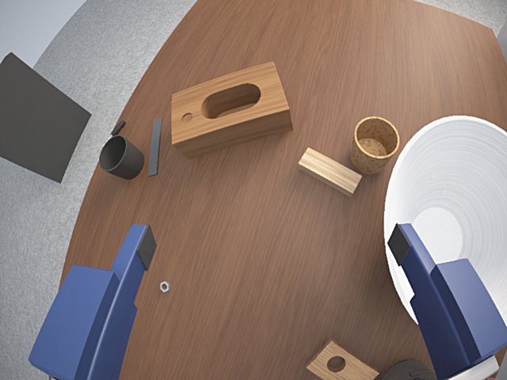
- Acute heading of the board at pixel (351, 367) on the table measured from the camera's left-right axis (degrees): 39
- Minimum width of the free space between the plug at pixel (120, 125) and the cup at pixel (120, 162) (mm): 57
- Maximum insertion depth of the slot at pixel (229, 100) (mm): 46
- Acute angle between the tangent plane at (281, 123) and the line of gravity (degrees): 0
